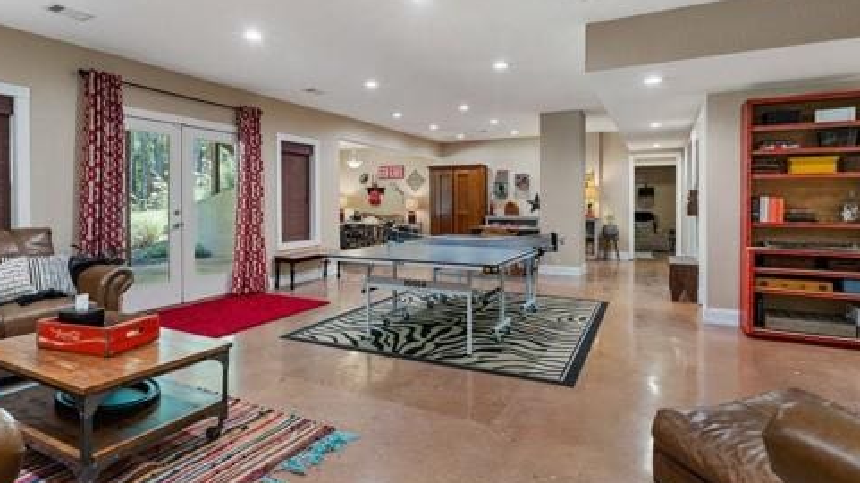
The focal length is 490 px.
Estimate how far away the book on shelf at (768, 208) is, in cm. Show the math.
Endpoints: (751, 209), (785, 209)
Real size ≈ 31.0 cm
Size in the image = 785 - 751 = 34 px
Depth = focal length * real size / size in the image = 490 * 31.0 / 34 = 446.8 cm
